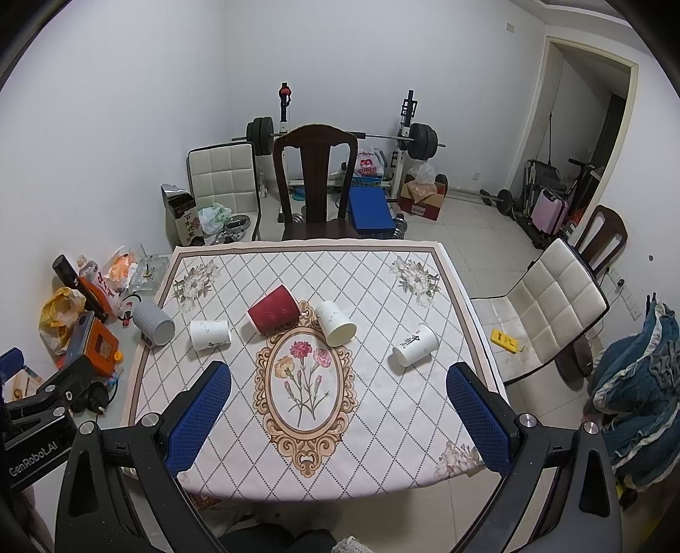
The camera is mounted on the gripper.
depth offset pixel column 389, row 166 relative to pixel column 495, row 312:
1194 mm
pixel column 238, row 458 distance from viewpoint:
403 mm
depth reading for pixel column 338, row 188:
2273 mm
distance pixel column 389, row 166 to pixel column 450, row 414:
2272 mm
measured depth of pixel column 391, row 121:
1966 mm
